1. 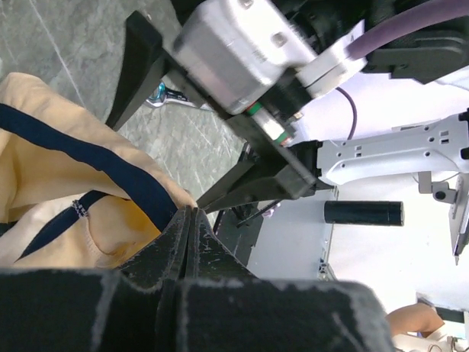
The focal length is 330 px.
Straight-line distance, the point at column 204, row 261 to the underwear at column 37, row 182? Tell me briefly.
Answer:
Looks like 154 millimeters.
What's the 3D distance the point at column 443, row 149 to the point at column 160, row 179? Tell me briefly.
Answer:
Looks like 393 millimeters.
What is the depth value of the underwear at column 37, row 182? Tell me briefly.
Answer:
Close to 189 millimeters.
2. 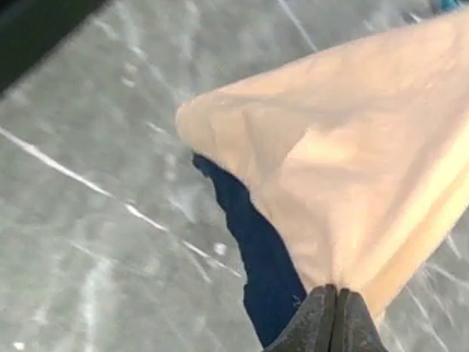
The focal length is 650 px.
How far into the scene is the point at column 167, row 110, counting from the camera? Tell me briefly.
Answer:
Roughly 446 millimeters.
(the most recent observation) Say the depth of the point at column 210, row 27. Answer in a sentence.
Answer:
I'd estimate 466 millimeters.
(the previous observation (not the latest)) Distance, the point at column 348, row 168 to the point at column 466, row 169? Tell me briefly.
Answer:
roughly 141 millimeters
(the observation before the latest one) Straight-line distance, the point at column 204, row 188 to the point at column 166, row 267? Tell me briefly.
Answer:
Roughly 433 millimeters in a straight line.
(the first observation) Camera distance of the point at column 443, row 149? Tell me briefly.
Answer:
Maybe 423 millimeters.
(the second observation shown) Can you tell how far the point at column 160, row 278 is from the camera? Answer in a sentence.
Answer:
The depth is 417 millimeters.
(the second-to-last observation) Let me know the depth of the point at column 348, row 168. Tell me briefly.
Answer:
Approximately 505 millimeters.
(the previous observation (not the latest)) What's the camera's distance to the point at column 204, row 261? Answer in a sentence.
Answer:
The point at column 204, row 261 sits about 85 millimeters away.
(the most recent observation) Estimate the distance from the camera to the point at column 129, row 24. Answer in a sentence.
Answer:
I'd say 456 millimeters.
